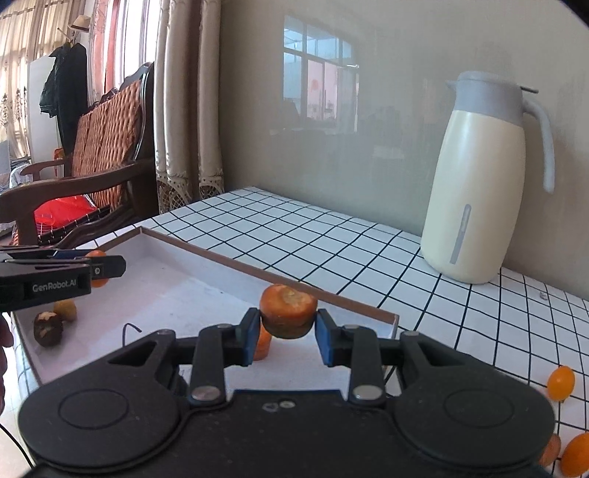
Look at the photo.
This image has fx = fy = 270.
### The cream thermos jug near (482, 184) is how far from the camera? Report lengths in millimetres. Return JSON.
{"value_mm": 257}

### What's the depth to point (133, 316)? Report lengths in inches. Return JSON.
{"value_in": 10}

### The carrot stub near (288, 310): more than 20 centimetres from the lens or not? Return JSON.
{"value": false}

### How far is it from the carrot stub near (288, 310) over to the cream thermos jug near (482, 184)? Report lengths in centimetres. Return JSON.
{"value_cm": 28}

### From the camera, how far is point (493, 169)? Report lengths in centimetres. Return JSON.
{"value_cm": 24}

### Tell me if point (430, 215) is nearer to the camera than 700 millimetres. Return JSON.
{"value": true}

